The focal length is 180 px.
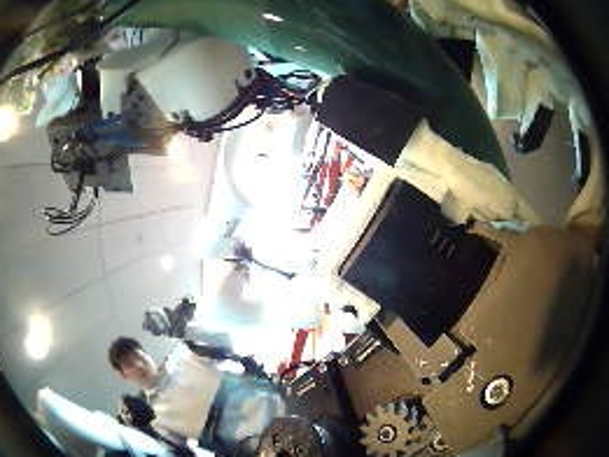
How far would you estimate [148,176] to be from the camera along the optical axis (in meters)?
1.46

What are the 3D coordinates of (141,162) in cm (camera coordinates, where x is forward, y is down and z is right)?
(129.7, -68.6, -171.0)

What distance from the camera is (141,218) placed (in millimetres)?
1506

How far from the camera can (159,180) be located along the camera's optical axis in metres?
1.67

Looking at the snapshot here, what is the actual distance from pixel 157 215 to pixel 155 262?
0.67 metres

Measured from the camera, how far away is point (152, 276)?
1868 millimetres

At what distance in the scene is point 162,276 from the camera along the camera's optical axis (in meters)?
2.07

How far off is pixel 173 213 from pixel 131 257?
2.844 feet

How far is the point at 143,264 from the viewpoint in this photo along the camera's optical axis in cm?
166.3

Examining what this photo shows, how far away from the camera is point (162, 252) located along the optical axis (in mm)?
1999

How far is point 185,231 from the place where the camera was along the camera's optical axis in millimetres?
2461

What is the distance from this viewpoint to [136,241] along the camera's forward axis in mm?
1493

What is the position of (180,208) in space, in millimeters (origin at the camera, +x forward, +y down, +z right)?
(2220, -276, -1824)

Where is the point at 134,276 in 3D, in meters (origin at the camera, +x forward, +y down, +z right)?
(1.509, 0.628, -2.035)
